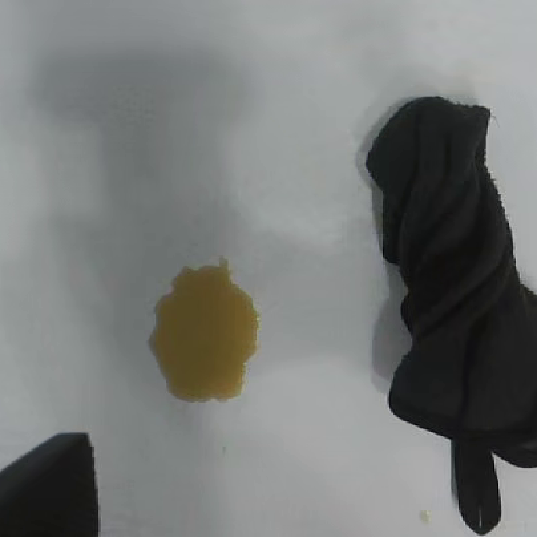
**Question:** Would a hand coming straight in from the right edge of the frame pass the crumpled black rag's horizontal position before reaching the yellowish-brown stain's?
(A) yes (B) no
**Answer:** A

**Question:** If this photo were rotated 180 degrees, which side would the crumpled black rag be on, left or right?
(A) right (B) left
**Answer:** B

